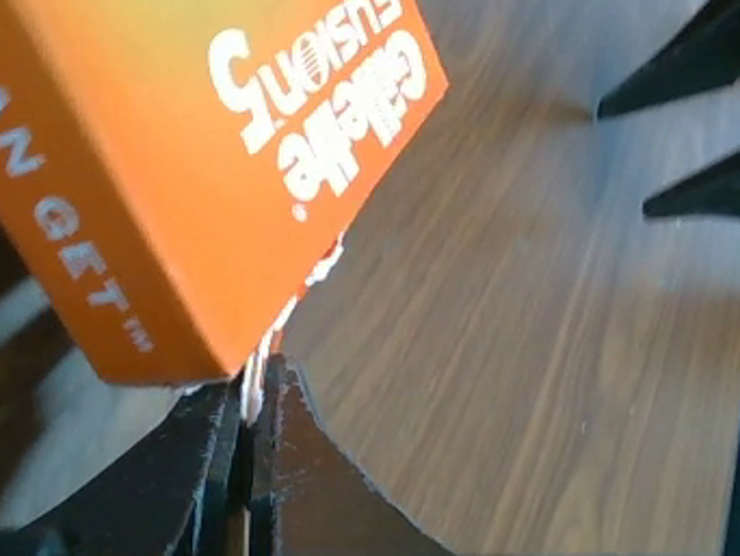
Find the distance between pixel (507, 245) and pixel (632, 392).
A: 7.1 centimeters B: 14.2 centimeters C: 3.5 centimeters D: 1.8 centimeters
B: 14.2 centimeters

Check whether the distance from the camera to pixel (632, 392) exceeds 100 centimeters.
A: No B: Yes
A: No

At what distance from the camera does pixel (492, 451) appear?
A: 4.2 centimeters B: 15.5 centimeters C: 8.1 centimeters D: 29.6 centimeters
D: 29.6 centimeters

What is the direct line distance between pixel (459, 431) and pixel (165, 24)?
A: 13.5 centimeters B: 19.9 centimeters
B: 19.9 centimeters

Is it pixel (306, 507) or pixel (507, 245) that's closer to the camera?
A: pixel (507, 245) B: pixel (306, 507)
B: pixel (306, 507)

